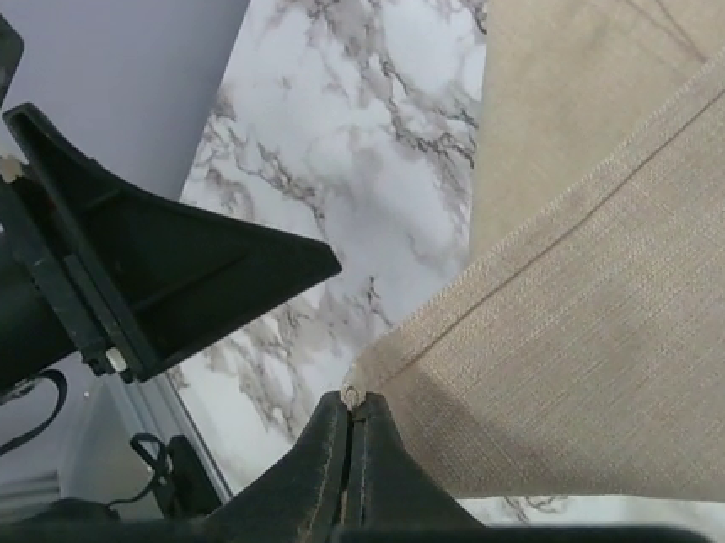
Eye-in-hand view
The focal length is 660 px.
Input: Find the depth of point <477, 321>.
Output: 163 millimetres from the camera.
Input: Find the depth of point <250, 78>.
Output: 518 millimetres from the camera.
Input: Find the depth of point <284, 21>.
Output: 489 millimetres from the camera.
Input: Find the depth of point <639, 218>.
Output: 160 millimetres from the camera.
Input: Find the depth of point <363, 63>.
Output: 421 millimetres from the camera.
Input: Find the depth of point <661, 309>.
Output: 156 millimetres from the camera.
